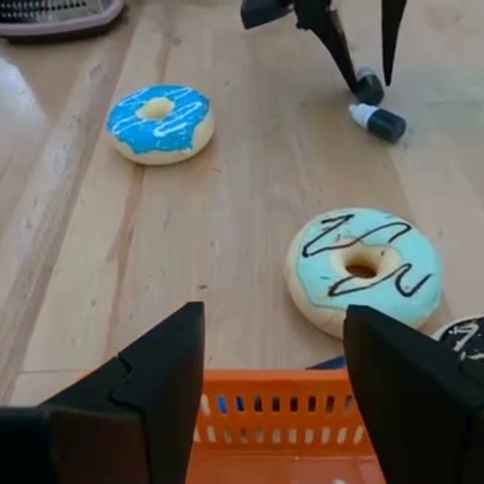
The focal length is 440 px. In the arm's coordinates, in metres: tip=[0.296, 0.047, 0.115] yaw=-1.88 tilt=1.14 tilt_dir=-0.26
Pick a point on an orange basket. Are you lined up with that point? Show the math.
Orange basket: pixel (280, 430)
Going straight down, the gripper lands at: (284, 469)
Error right in the image ≈ -0.001 m
Error up in the image ≈ 0.009 m
Image right, in the arm's axes = (cos(yaw), sin(yaw)) = (cos(-1.88), sin(-1.88)) = (-0.304, -0.953)
Image up, in the arm's axes = (-sin(yaw), cos(yaw)) = (0.953, -0.304)
Move = error right × image right + error up × image up = -0.001 × (-0.304, -0.953) + 0.009 × (0.953, -0.304) = (0.009, -0.002) m
New position = tip + move = (0.296, 0.047) + (0.009, -0.002) = (0.305, 0.045) m
Distance to move = √(0.009² + (-0.002)²) = 0.009 m
Lined up (within 0.02 m)? 0.009 < 0.02, so yes
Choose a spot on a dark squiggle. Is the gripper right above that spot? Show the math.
Dark squiggle: pixel (406, 266)
Going straight down, the gripper lands at: (284, 469)
Error right in the image ≈ 0.070 m
Error up in the image ≈ 0.084 m
Image right, in the arm's axes = (cos(yaw), sin(yaw)) = (cos(-1.88), sin(-1.88)) = (-0.304, -0.953)
Image up, in the arm's axes = (-sin(yaw), cos(yaw)) = (0.953, -0.304)
Move = error right × image right + error up × image up = 0.070 × (-0.304, -0.953) + 0.084 × (0.953, -0.304) = (0.059, -0.092) m
New position = tip + move = (0.296, 0.047) + (0.059, -0.092) = (0.355, -0.045) m
Distance to move = √(0.059² + (-0.092)²) = 0.109 m
Lined up (within 0.02 m)? 0.109 ≥ 0.02, so no
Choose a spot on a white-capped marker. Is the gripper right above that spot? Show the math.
White-capped marker: pixel (377, 120)
Going straight down, the gripper lands at: (284, 469)
Error right in the image ≈ 0.091 m
Error up in the image ≈ 0.238 m
Image right, in the arm's axes = (cos(yaw), sin(yaw)) = (cos(-1.88), sin(-1.88)) = (-0.304, -0.953)
Image up, in the arm's axes = (-sin(yaw), cos(yaw)) = (0.953, -0.304)
Move = error right × image right + error up × image up = 0.091 × (-0.304, -0.953) + 0.238 × (0.953, -0.304) = (0.199, -0.159) m
New position = tip + move = (0.296, 0.047) + (0.199, -0.159) = (0.495, -0.112) m
Distance to move = √(0.199² + (-0.159)²) = 0.255 m
Lined up (within 0.02 m)? 0.255 ≥ 0.02, so no
